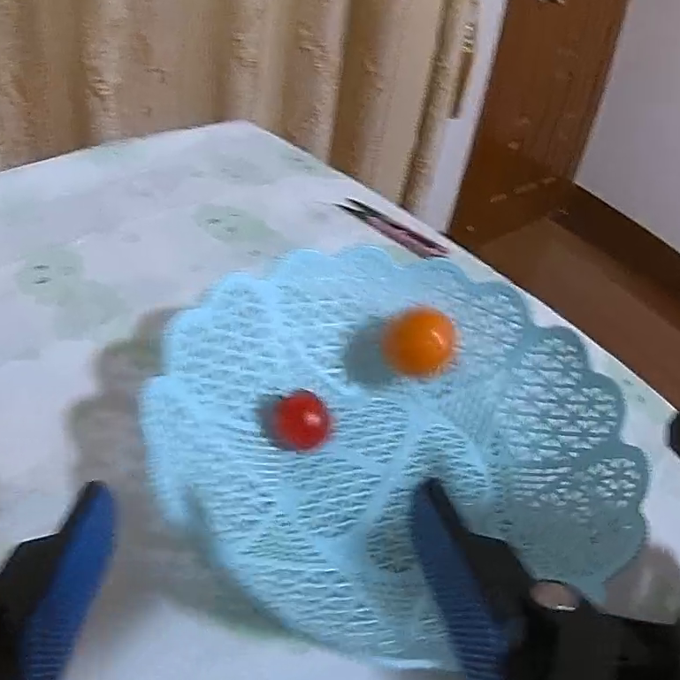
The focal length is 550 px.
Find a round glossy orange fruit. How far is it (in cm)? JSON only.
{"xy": [417, 344], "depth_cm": 25.9}
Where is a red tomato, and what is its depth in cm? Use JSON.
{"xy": [300, 416], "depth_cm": 24.0}
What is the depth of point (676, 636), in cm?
6.2
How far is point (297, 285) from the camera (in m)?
0.275
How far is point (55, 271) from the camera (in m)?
0.339
